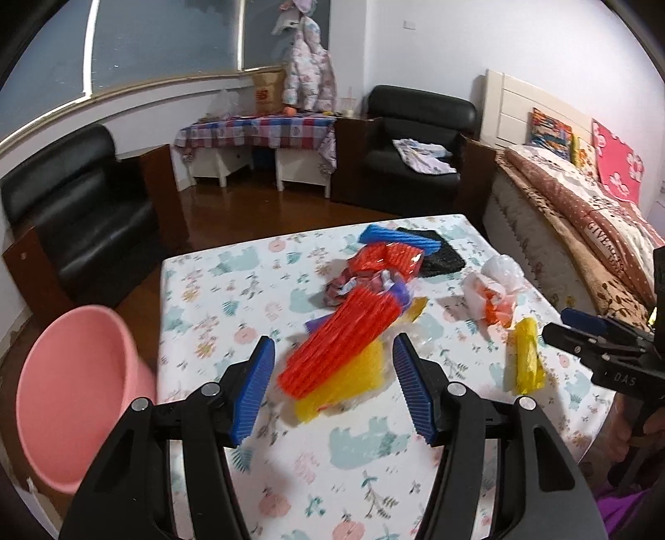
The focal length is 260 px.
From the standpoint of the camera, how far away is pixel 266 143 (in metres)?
1.46

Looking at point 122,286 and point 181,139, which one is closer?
point 122,286

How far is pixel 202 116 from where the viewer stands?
168.0 centimetres

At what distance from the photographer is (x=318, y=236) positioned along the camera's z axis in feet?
1.20

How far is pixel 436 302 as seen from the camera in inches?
11.48

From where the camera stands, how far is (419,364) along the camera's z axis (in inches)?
3.58

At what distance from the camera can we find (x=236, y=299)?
28.0cm

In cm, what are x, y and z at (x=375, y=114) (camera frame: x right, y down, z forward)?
(30.3, -115.0, 156.8)

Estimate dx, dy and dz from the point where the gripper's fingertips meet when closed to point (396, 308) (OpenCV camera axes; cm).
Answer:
(3.9, -1.4, 2.3)

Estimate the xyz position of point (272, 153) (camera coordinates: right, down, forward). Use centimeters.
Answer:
(-52.7, -103.2, 198.9)

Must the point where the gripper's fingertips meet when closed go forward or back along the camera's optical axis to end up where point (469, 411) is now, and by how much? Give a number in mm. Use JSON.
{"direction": "back", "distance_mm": 69}

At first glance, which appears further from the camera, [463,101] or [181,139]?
[181,139]

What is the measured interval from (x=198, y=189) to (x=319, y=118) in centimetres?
116.1

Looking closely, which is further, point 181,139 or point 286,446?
point 181,139

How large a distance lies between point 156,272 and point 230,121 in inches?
44.14

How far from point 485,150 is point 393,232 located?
121.6 cm

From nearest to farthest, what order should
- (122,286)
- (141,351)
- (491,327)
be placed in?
1. (491,327)
2. (141,351)
3. (122,286)

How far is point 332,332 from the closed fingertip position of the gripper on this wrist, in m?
0.03

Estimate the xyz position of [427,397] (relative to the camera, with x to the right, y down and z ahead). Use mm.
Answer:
(31, 41, 73)

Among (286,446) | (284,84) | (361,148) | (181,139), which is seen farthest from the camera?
(181,139)

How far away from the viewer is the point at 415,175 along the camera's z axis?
122.5cm

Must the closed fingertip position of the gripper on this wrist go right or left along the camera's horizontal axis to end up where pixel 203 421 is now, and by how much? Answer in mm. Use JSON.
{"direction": "left", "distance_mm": 38}

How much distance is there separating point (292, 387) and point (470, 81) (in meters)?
2.17

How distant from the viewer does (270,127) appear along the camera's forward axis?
137.4 cm

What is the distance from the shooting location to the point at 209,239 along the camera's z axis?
4.068 feet

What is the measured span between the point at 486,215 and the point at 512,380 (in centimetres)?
128.6

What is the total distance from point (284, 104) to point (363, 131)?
74.4 cm
